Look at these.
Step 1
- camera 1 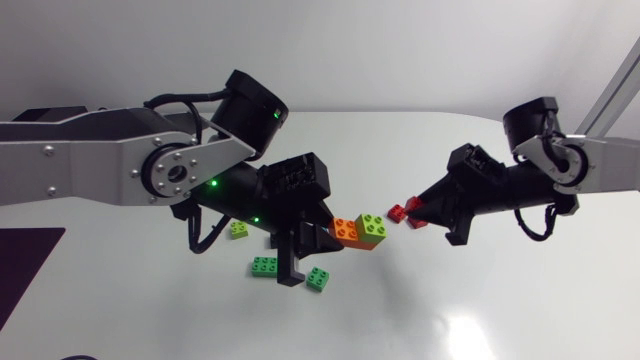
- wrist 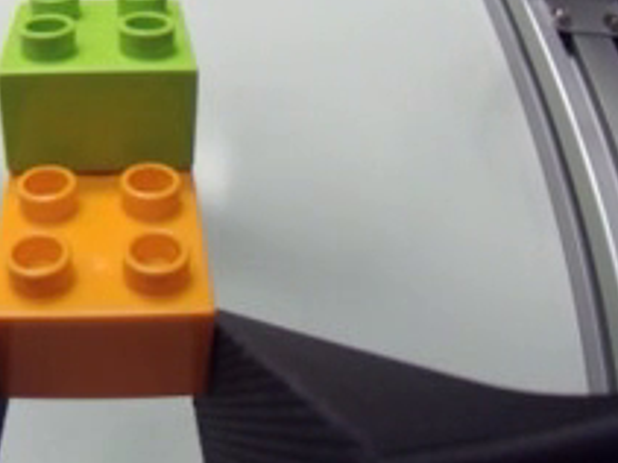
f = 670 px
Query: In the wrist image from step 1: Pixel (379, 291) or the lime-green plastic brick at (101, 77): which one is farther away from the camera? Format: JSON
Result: {"result": "pixel (379, 291)"}
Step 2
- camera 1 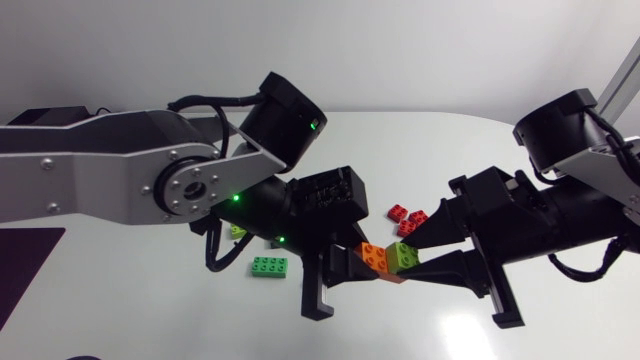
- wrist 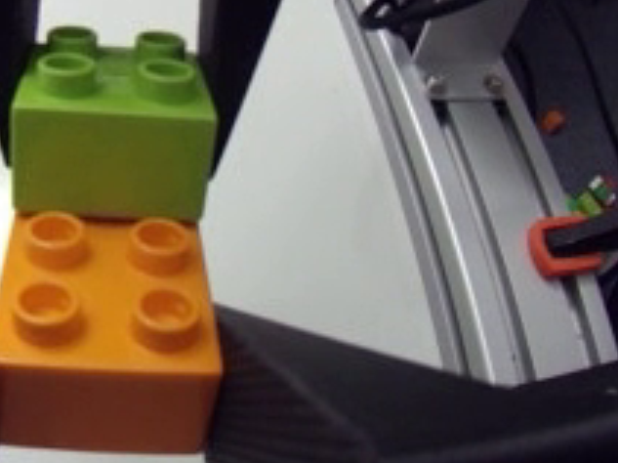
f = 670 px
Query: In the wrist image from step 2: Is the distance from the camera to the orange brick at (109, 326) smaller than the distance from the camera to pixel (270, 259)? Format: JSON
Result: {"result": true}
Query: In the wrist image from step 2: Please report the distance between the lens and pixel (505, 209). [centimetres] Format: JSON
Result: {"result_cm": 32.1}
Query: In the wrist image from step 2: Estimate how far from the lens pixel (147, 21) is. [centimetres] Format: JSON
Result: {"result_cm": 38.5}
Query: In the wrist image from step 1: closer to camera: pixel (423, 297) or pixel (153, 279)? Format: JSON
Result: {"result": "pixel (153, 279)"}
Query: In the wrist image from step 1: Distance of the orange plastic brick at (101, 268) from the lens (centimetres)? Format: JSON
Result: {"result_cm": 8.8}
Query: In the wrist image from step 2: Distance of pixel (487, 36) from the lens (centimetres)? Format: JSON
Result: {"result_cm": 34.8}
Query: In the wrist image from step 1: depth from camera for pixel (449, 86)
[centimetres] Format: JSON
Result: {"result_cm": 36.5}
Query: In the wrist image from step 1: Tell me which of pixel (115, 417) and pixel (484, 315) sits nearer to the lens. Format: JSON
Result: {"result": "pixel (115, 417)"}
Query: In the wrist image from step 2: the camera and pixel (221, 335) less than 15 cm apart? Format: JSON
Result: {"result": true}
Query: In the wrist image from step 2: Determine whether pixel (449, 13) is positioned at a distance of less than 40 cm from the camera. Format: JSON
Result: {"result": true}
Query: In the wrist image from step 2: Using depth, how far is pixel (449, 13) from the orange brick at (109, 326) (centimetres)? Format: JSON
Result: {"result_cm": 27.4}
